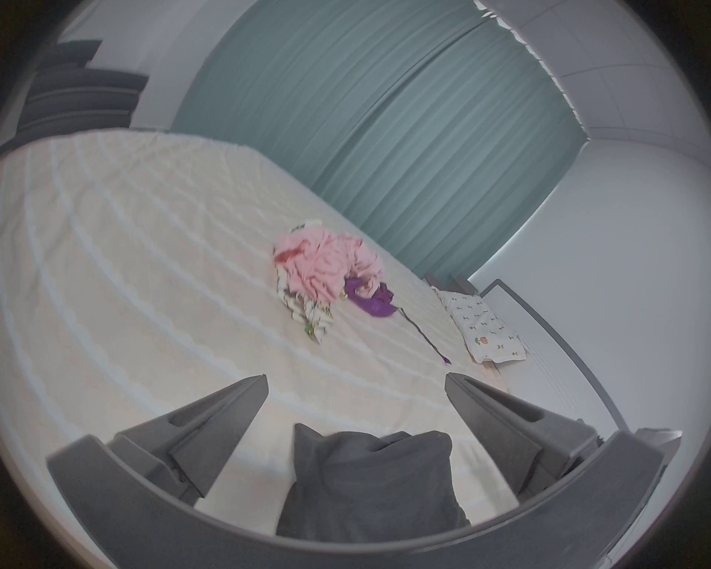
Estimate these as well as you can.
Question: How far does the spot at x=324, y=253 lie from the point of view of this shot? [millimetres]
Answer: approximately 374 millimetres

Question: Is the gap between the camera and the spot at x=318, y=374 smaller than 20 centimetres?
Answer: no

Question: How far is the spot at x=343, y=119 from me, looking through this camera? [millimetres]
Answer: approximately 1138 millimetres

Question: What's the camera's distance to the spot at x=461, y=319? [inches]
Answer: approximately 42.5 inches

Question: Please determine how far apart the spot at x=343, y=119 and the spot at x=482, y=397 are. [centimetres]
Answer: approximately 165.5 centimetres

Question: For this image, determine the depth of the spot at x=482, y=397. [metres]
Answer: approximately 0.063 metres

